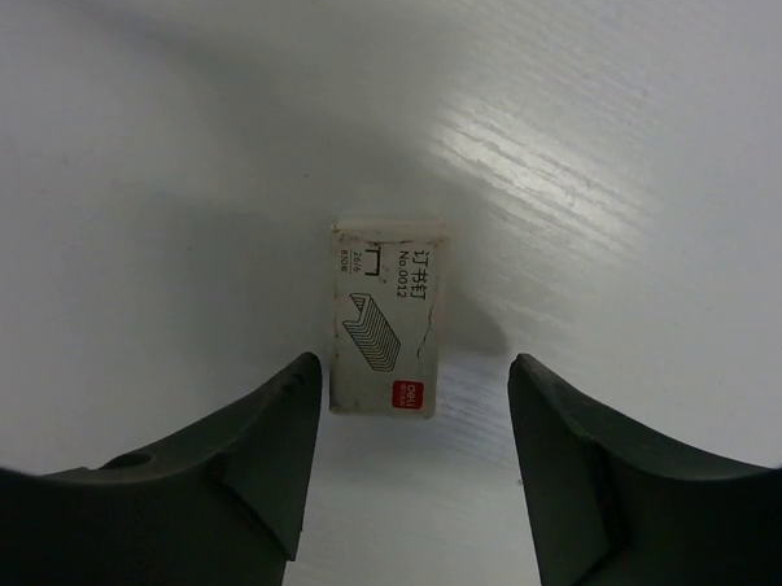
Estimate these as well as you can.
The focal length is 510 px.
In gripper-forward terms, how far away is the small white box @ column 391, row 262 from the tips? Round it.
1 cm.
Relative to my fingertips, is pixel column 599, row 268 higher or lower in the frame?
Higher.
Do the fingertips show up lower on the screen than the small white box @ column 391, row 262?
Yes.
